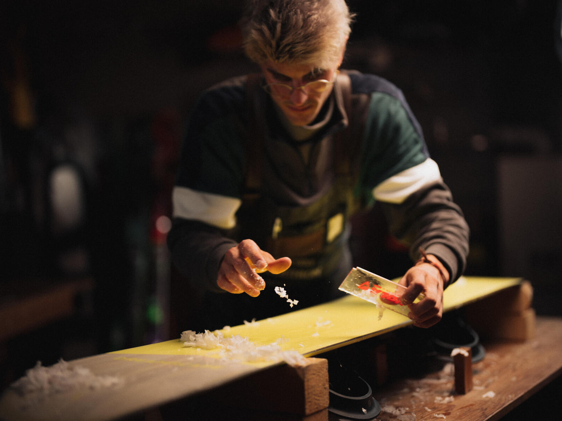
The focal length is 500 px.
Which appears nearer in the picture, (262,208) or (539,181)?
(262,208)

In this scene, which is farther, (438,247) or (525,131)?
(525,131)

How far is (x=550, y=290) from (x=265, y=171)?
2.69 m

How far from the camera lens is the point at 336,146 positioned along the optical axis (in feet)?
5.33

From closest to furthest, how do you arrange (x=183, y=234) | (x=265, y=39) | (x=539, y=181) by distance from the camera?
(x=265, y=39) < (x=183, y=234) < (x=539, y=181)

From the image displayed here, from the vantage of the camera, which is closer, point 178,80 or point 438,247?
point 438,247

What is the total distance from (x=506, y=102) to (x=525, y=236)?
1259 mm

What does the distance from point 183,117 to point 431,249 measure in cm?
410

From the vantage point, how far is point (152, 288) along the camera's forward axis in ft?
14.6

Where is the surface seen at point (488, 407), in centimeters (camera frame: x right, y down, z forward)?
(49, 46, 117)

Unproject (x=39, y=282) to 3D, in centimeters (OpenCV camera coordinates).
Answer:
(-157, 47, 326)

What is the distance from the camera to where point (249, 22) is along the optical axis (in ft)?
4.40

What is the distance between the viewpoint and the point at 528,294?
71.3 inches

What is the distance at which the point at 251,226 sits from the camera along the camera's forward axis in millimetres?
1674

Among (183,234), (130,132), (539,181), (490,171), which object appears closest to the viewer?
(183,234)

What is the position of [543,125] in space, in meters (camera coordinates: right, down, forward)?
(2.06, -0.67, 3.90)

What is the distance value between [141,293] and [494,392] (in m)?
3.59

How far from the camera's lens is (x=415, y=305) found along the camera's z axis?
1.17m

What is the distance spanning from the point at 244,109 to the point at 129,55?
3.86 meters

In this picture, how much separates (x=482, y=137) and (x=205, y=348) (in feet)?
12.6

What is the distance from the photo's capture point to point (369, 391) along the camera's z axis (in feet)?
3.78

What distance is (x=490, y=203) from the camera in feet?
13.9

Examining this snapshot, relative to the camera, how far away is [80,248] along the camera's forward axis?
4.41 meters
